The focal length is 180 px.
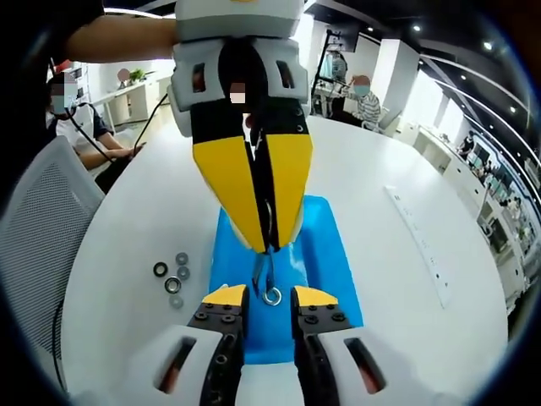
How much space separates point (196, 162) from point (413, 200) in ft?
1.570

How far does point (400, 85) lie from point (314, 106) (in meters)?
2.644

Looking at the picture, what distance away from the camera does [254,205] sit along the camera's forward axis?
6.6 cm

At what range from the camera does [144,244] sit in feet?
0.594

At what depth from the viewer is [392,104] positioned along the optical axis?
2.771 meters

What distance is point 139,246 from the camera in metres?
0.177

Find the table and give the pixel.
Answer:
(423, 280)

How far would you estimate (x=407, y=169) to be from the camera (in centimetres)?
47.3

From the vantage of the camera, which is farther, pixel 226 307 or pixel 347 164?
pixel 347 164

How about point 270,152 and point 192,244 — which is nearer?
point 270,152

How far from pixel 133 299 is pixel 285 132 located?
0.214 m

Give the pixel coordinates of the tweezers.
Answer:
(270, 273)

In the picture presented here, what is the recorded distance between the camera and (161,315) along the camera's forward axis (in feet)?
0.427

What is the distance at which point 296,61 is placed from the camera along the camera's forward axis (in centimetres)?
8.1

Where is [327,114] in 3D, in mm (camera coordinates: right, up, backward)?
(710, 1169, -1977)

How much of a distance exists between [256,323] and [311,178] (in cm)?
26.2

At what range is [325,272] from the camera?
0.179m

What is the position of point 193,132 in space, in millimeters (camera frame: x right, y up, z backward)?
(-32, 30, -63)

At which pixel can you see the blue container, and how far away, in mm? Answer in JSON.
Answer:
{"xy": [325, 255], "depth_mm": 185}

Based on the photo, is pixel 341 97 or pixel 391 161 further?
pixel 341 97
